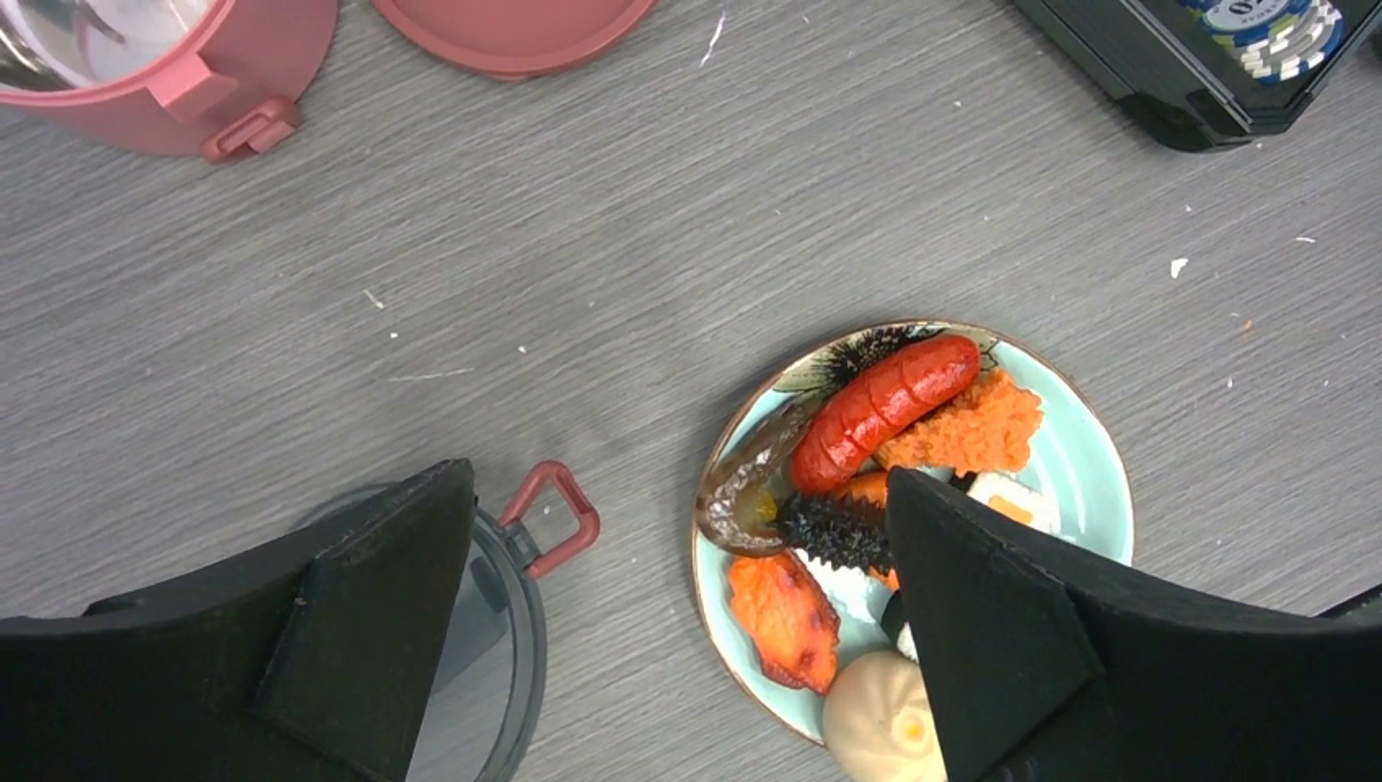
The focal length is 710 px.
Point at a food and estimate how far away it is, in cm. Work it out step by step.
Location: (789, 619)
Edge pixels: (754, 639), (828, 601)
Span in pixels = √((828 − 754)² + (639 − 601)²) = 83 px
True span ≈ 3.6 cm
Depth = focal length × true span ÷ span in pixels = 710 × 3.6 ÷ 83 = 30.8 cm
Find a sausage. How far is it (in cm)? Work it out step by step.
Location: (913, 382)
Edge pixels: (790, 477), (966, 339)
Span in pixels = √((966 − 790)² + (477 − 339)²) = 224 px
True span ≈ 9.2 cm
Depth = focal length × true span ÷ span in pixels = 710 × 9.2 ÷ 224 = 29.2 cm
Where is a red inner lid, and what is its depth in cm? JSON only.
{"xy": [510, 39], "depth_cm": 29.7}
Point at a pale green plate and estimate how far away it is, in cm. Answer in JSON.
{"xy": [1073, 471], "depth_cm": 31.6}
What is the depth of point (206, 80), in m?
0.23
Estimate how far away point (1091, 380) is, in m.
0.33
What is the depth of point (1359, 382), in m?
0.34
